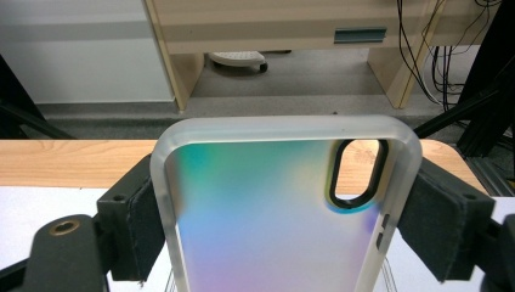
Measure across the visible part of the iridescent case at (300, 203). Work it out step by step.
Real size ≈ 7.1 cm
Endpoints: (158, 203), (403, 203)
Size in the image = 403 - 158 = 245 px
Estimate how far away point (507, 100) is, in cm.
91.6
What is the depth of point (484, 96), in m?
0.921
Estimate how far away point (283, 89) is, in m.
1.603
